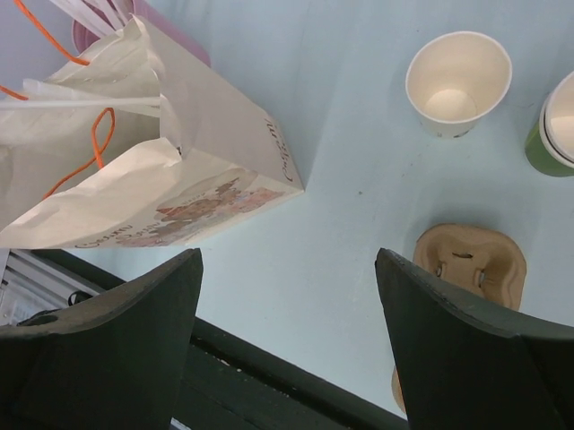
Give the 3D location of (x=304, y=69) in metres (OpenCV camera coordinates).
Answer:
(0.019, -0.210, 0.494)

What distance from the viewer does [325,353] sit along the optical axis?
46.2 centimetres

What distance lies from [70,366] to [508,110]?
0.469 m

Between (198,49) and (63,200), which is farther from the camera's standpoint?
(198,49)

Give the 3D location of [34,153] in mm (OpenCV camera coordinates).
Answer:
(-263, -66, 355)

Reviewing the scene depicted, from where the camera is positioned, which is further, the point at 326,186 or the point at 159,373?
the point at 326,186

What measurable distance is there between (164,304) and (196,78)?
0.238 m

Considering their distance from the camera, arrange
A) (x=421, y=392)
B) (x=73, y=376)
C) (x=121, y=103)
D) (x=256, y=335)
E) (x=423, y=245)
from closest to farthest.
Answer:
(x=73, y=376) < (x=421, y=392) < (x=121, y=103) < (x=423, y=245) < (x=256, y=335)

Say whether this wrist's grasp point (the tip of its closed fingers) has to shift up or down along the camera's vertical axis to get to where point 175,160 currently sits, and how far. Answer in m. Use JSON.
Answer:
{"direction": "up", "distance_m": 0.059}

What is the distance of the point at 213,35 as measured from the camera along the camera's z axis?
552 mm

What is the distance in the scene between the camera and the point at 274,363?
0.489m

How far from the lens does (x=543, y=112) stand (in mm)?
292

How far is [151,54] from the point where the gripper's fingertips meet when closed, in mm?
191

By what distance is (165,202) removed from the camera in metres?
0.318

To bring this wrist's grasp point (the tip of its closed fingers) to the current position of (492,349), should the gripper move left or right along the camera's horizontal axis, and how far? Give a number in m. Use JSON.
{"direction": "right", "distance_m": 0.038}

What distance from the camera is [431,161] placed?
426 mm

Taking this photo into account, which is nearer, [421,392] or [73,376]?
[73,376]

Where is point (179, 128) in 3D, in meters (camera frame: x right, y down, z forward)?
(-0.078, -0.063, 0.246)

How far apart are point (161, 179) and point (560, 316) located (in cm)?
42.4

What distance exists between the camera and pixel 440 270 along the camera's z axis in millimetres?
405

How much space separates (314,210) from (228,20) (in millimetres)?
335

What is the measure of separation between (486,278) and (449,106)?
204 mm

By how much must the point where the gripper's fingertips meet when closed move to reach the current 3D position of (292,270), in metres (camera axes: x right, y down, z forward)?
(0.004, 0.057, 0.334)

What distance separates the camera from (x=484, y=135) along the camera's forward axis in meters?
0.407

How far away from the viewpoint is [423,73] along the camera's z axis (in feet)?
1.194

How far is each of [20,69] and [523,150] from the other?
2.622 feet

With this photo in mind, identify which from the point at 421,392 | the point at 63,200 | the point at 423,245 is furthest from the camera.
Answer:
the point at 423,245
